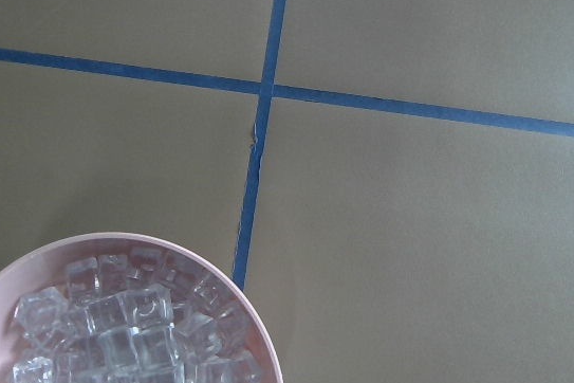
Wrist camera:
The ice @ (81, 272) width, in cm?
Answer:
Around 2.1 centimetres.
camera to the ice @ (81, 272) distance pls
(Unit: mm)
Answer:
Around 327 millimetres.
